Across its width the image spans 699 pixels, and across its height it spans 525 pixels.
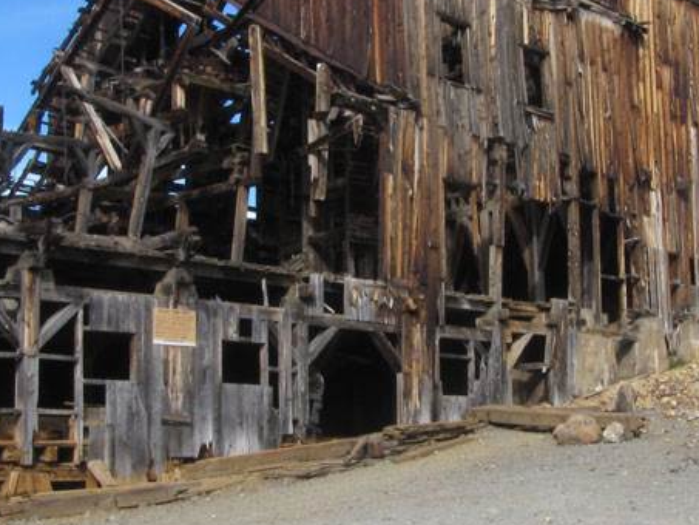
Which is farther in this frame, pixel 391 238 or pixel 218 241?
pixel 218 241

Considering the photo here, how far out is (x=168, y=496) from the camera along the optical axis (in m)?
15.9

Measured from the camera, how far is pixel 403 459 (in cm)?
1770

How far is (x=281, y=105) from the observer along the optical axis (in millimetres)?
23010

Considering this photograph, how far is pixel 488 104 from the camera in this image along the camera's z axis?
21.6 metres

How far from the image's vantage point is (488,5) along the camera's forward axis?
2214cm

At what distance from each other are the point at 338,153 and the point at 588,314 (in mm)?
6178

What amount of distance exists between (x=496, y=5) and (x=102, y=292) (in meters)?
10.3

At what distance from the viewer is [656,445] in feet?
54.2

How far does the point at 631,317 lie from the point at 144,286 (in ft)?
35.3

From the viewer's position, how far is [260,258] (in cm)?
2511

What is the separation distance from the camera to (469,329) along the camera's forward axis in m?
20.6

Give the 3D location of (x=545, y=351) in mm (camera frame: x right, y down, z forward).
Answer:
(3812, 1724, 21743)

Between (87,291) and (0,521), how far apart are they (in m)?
3.33

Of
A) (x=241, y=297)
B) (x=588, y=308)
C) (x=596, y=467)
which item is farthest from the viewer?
(x=588, y=308)

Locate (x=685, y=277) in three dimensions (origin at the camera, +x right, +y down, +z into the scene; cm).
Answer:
(744, 32, 2444)

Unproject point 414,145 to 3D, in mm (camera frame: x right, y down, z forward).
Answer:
(1176, -2092, 20327)

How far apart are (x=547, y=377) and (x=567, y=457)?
17.6ft

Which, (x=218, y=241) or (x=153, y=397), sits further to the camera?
(x=218, y=241)

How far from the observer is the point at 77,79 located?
23878mm

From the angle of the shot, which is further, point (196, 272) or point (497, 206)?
point (497, 206)

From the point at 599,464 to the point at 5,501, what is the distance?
25.7ft

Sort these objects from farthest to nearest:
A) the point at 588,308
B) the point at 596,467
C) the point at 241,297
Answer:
the point at 588,308 > the point at 241,297 > the point at 596,467
